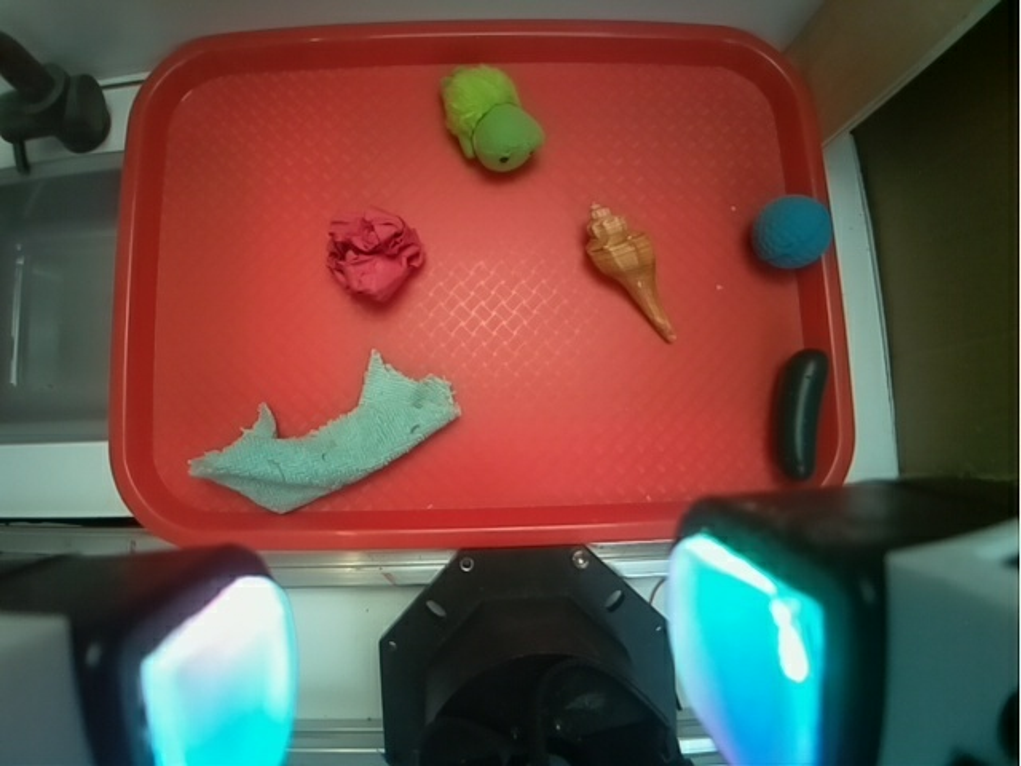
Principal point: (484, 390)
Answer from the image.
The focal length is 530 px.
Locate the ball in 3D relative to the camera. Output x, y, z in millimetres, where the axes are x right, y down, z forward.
172, -89, 285
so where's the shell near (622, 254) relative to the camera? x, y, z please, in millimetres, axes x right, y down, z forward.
76, -75, 289
